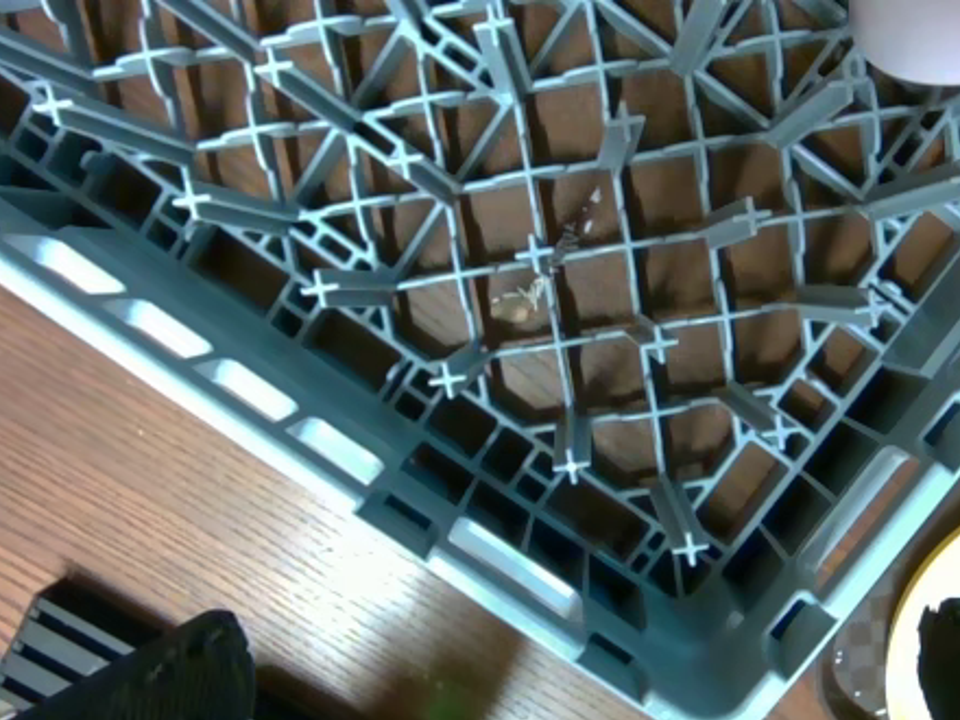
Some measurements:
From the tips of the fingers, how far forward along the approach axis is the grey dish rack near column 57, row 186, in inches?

9.8 in

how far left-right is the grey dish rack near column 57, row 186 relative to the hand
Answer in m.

left 0.229 m

